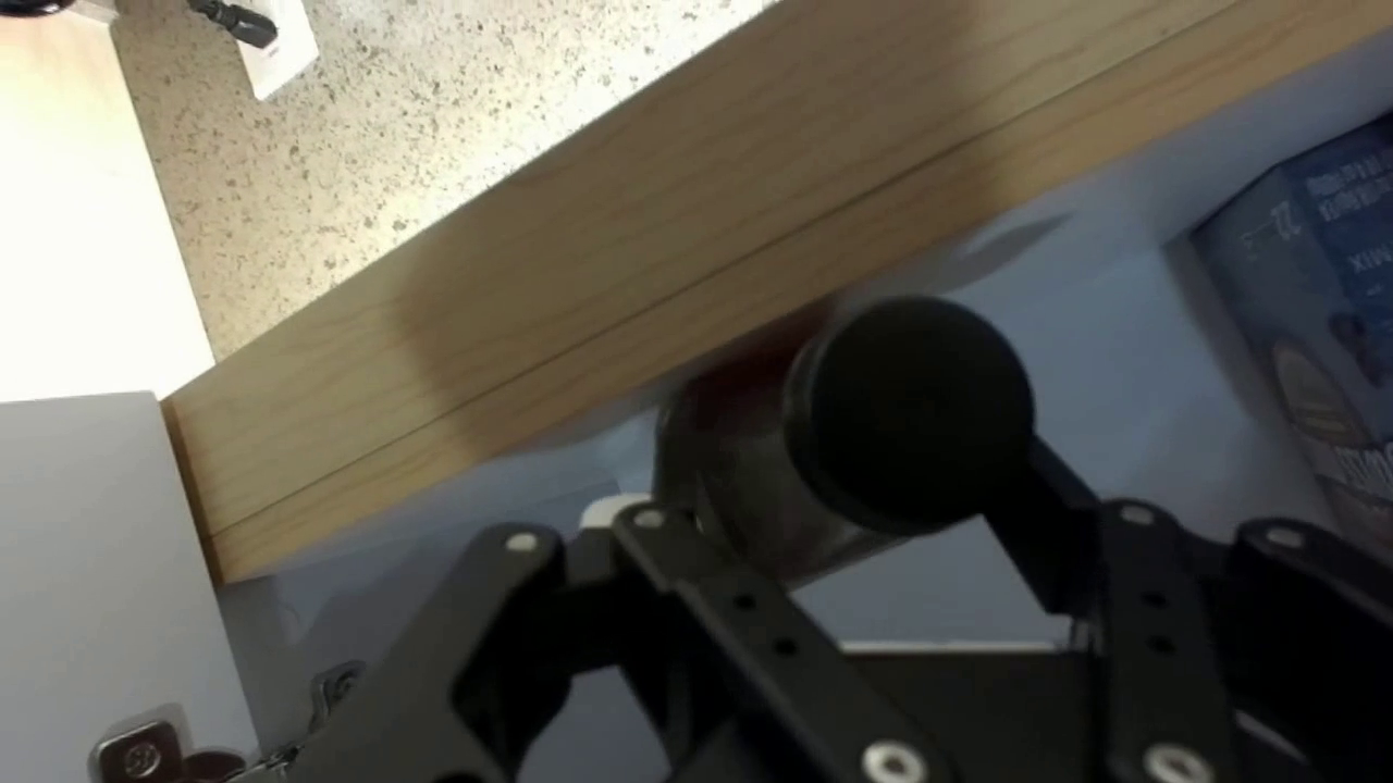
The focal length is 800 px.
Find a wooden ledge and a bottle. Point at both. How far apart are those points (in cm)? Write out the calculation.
Wooden ledge: at (588, 336), depth: about 21.1 cm
Bottle: at (871, 418), depth: about 13.6 cm
Difference in the image plane: about 6.2 cm
Depth difference = 21.1 - 13.6 = 7.5 cm
Straight-line distance = sqrt(difference in the image plane^2 + depth difference^2) = sqrt(6.2^2 + 7.5^2) = 9.7 cm
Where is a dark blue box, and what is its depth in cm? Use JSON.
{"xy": [1328, 293], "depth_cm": 26.2}
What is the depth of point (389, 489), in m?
0.24
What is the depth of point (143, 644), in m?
0.23
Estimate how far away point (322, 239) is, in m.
0.63
